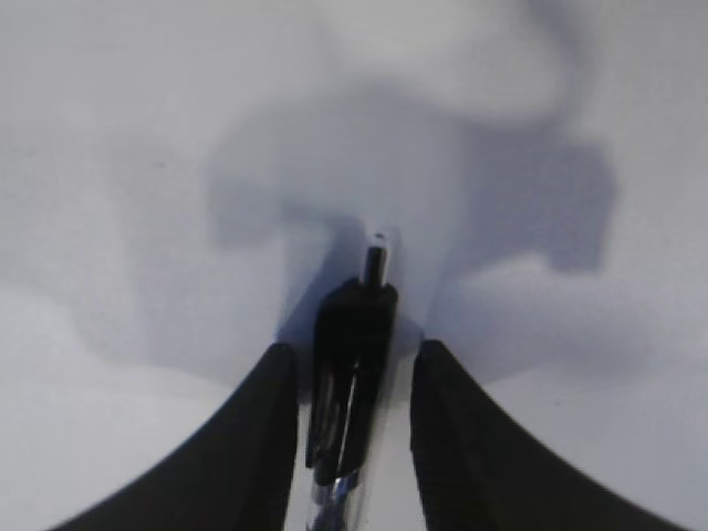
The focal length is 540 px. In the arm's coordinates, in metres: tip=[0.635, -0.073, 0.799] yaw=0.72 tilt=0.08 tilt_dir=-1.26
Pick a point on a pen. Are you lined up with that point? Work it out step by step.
Pen: at (354, 321)
Spot straight below the gripper: (350, 358)
Offset right in the image: about 0.001 m
Offset up in the image: about 0.015 m
Image right, in the arm's axes = (cos(yaw), sin(yaw)) = (cos(0.72), sin(0.72)) = (0.752, 0.659)
Image up, in the arm's axes = (-sin(yaw), cos(yaw)) = (-0.659, 0.752)
Move = offset right * image right + offset up * image up = 0.001 * (0.752, 0.659) + 0.015 * (-0.659, 0.752) = (-0.009, 0.012) m
Target = tip + move = (0.635, -0.073) + (-0.009, 0.012) = (0.626, -0.061) m
Length of the move = sqrt((-0.009)^2 + 0.012^2) = 0.015 m
Lined up (within 0.02 m)? 0.015 < 0.02, so yes
